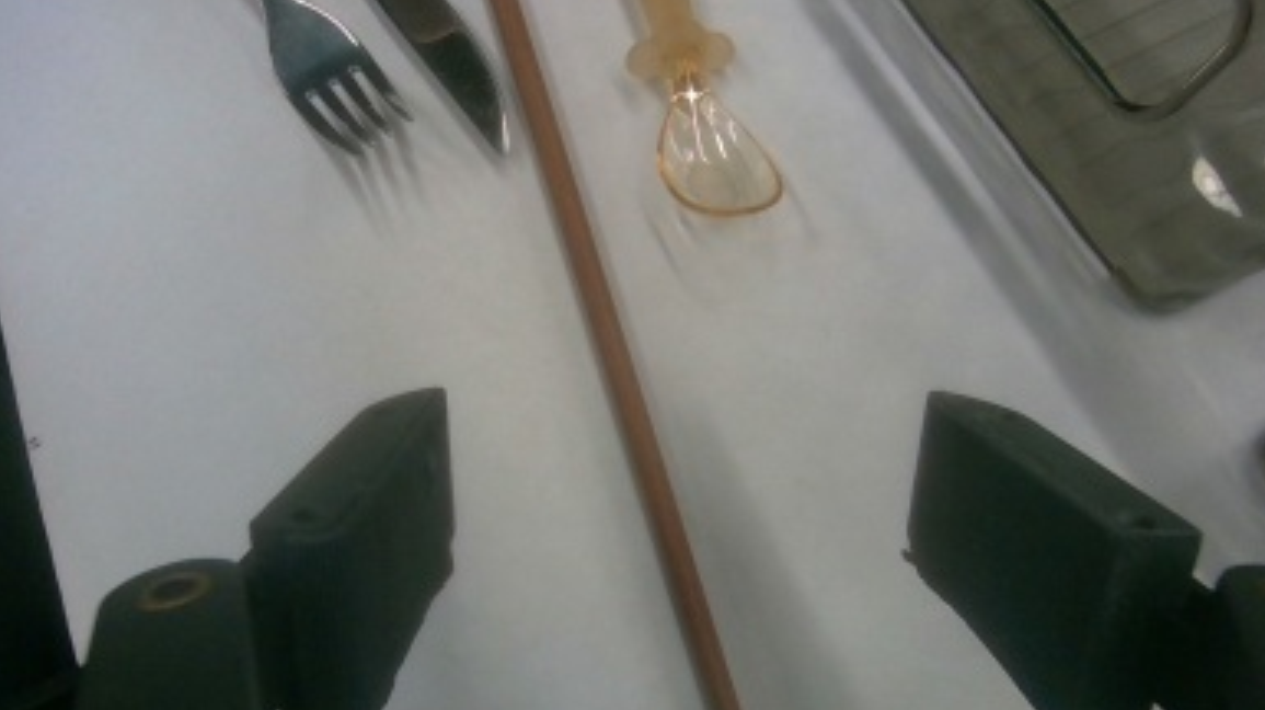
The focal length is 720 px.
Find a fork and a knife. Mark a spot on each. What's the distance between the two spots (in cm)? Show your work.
Fork: at (323, 67), depth ≈ 18.8 cm
Knife: at (445, 54), depth ≈ 18.7 cm
Gap across the image ≈ 3.3 cm
Depth gap = 18.8 − 18.7 = 0.1 cm
Total distance = √(gap across the image² + depth gap²) = √(3.3² + 0.1²) = 3.3 cm
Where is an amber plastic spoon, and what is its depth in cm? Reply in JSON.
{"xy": [711, 152], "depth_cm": 17.9}
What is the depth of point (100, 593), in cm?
15.3
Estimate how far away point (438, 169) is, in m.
0.18
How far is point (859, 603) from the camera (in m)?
0.15
